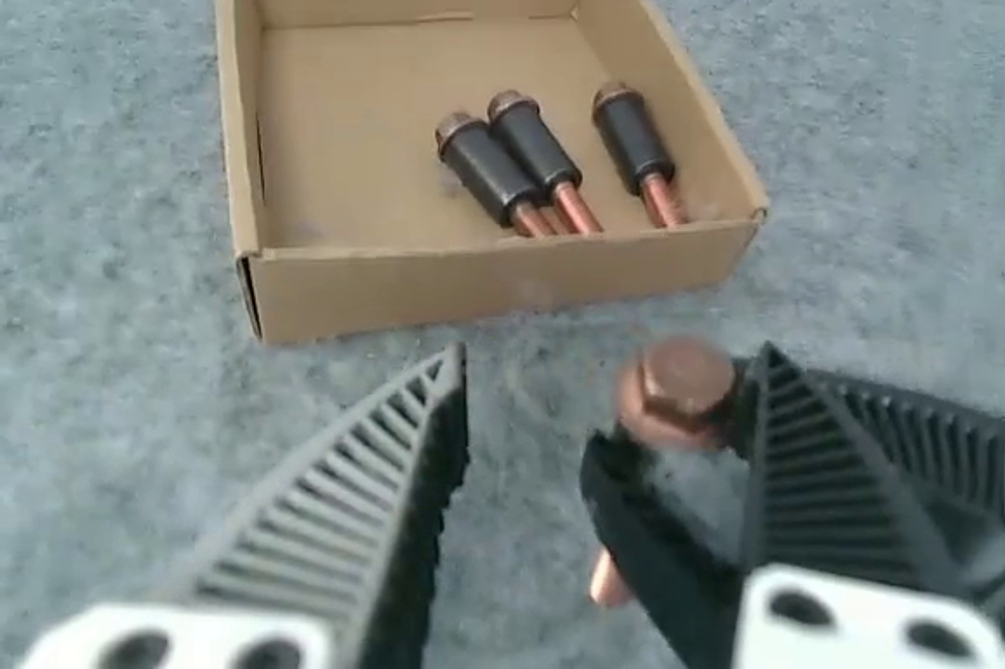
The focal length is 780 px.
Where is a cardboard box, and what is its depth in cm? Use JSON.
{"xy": [357, 35], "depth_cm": 30.9}
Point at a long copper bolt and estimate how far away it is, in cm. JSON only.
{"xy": [673, 391], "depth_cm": 12.9}
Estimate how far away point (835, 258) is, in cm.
27.2
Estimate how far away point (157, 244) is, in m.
0.234
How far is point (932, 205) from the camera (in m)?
0.297
